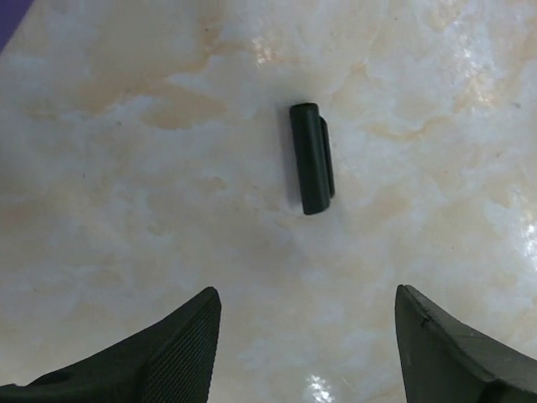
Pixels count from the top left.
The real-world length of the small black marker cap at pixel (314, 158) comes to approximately 4 centimeters.
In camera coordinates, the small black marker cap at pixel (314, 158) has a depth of 16 centimeters.
